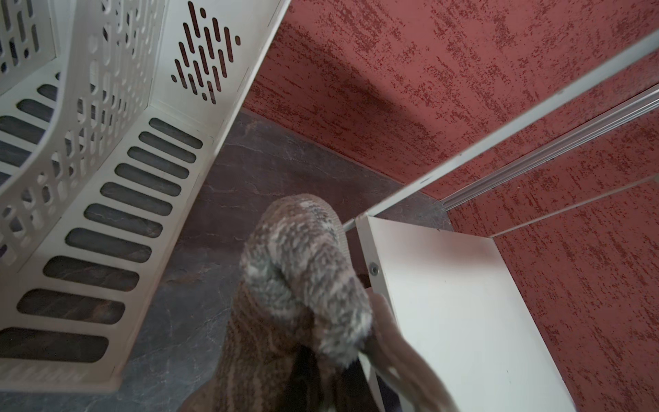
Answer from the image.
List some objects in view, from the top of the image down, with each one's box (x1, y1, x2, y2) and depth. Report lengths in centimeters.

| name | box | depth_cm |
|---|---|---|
| white plastic basket | [0, 0, 289, 391] | 20.0 |
| white shelf unit | [357, 215, 576, 412] | 19.2 |

